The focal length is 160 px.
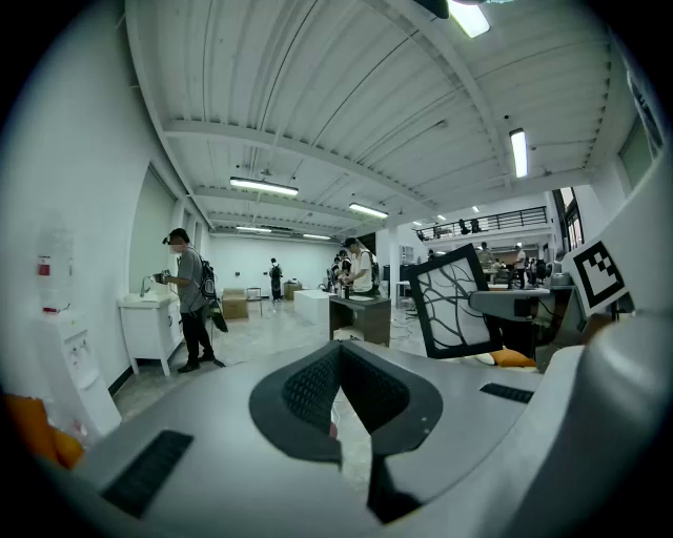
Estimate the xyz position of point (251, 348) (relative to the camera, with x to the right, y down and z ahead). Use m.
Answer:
(-1.357, 1.318, 2.140)

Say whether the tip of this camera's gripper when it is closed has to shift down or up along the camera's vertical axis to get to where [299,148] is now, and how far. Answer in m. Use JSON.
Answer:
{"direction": "up", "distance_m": 1.670}

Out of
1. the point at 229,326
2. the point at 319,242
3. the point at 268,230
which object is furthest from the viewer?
the point at 319,242

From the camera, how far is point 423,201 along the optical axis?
353.2 cm

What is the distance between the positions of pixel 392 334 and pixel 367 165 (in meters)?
3.13

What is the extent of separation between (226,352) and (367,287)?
235.9 cm

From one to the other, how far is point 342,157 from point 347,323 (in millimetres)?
2719

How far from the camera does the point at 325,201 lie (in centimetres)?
399.6

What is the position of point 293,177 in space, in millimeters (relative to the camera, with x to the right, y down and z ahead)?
(-872, -1709, 2815)

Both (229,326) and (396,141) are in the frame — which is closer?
(396,141)

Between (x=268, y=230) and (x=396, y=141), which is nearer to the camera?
(x=396, y=141)

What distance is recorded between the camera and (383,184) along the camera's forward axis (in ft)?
9.07

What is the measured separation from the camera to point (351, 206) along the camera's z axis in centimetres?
354.8

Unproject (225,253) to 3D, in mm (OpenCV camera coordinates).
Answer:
(-4130, -390, 5095)

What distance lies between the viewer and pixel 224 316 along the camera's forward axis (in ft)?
11.12

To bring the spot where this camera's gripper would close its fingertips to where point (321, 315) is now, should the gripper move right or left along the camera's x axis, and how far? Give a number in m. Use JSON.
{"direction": "left", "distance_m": 0.398}

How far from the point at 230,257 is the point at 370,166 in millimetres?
5438

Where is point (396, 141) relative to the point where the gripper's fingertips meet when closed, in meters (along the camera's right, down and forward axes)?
(0.833, -1.836, 1.772)

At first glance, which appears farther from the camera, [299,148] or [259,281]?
[259,281]

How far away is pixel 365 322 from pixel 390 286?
357.8 centimetres

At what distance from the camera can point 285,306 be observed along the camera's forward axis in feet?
16.82

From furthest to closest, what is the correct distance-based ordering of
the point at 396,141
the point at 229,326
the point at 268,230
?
the point at 268,230 > the point at 229,326 > the point at 396,141

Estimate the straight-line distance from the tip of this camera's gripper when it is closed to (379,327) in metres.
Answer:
2.02

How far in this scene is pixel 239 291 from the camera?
4.13 metres

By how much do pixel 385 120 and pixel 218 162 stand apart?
2687 mm

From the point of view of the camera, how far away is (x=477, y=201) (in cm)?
323.4

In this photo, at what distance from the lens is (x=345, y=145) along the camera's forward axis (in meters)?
2.03
